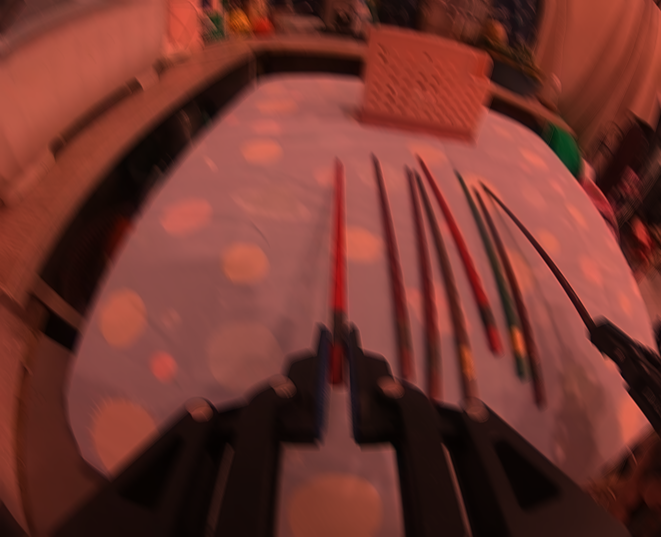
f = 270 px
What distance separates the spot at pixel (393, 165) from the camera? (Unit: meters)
0.287 m
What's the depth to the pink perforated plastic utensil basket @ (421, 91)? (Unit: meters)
0.290 m
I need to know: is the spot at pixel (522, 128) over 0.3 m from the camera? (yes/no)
yes
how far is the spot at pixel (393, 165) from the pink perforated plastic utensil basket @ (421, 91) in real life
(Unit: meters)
0.127 m
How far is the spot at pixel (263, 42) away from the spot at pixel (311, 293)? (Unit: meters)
0.660 m
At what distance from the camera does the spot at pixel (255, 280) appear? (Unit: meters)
0.190 m
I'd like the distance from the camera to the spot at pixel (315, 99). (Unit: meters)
0.391 m
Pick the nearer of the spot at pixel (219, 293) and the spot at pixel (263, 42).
the spot at pixel (219, 293)
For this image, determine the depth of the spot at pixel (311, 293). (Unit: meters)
0.189 m
